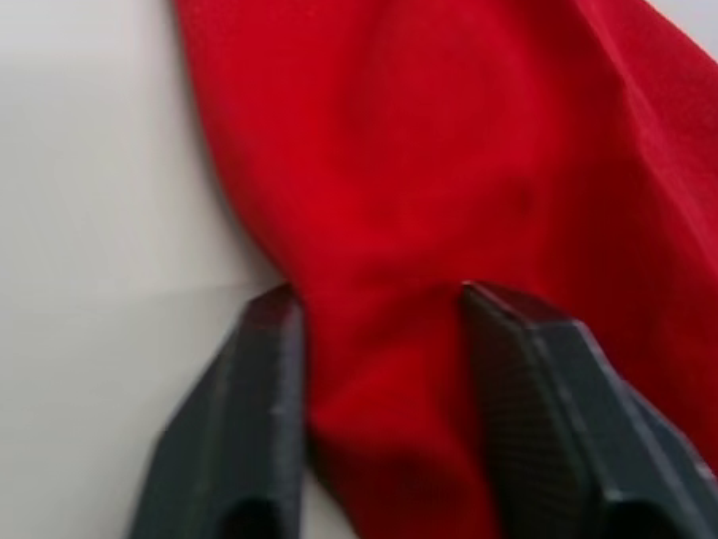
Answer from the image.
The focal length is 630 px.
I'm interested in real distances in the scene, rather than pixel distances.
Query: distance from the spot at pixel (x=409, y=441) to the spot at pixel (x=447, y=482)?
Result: 0.7 centimeters
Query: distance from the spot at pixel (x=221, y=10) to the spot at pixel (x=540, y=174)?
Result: 6.5 centimeters
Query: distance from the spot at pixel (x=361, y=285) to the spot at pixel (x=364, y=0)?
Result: 6.3 centimeters
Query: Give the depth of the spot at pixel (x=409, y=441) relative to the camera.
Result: 8.2 centimeters
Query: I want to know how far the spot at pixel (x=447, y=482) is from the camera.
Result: 8.2 centimeters
